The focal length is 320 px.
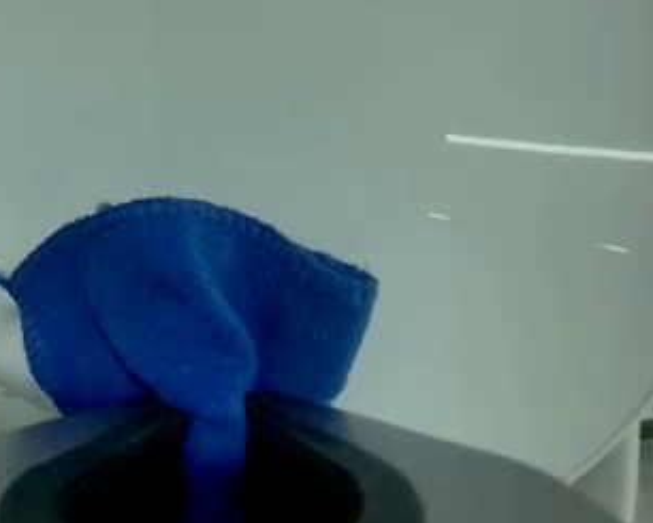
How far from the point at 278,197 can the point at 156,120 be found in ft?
0.178

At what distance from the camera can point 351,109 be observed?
11.0 centimetres

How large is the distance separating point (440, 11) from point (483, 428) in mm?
159

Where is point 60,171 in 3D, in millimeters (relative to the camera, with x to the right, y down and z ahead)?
(-103, -36, 95)

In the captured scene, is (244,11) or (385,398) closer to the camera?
(244,11)

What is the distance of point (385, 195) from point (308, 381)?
7.0 centimetres

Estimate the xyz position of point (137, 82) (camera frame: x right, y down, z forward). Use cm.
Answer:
(-6.7, -6.8, 9.5)

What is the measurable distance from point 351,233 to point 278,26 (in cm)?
8.0

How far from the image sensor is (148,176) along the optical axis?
10.3cm

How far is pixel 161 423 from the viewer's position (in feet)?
0.247

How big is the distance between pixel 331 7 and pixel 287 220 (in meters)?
0.081

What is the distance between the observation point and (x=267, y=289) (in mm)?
107

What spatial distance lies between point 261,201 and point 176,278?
4.1 cm

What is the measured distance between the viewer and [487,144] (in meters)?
0.114

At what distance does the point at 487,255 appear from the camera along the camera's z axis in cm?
11.9

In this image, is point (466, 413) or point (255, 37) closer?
point (255, 37)

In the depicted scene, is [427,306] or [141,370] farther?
[427,306]

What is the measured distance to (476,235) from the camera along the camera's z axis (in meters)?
0.118

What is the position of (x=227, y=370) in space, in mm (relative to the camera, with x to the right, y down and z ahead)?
(-30, 35, 96)

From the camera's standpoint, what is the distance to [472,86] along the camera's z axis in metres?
0.110

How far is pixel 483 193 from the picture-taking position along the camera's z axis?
4.56 inches
